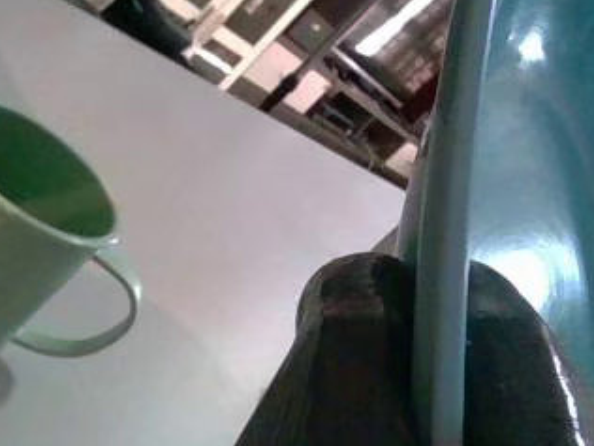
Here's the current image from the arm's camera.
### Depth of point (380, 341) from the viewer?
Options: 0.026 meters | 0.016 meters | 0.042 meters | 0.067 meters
0.067 meters

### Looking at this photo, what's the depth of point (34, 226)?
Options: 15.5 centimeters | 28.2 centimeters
28.2 centimeters

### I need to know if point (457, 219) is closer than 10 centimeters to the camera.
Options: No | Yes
Yes

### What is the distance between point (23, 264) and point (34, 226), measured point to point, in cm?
1.7 centimeters.

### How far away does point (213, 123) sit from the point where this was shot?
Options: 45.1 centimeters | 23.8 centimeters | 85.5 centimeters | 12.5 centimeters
85.5 centimeters

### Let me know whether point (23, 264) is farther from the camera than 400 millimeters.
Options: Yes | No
No

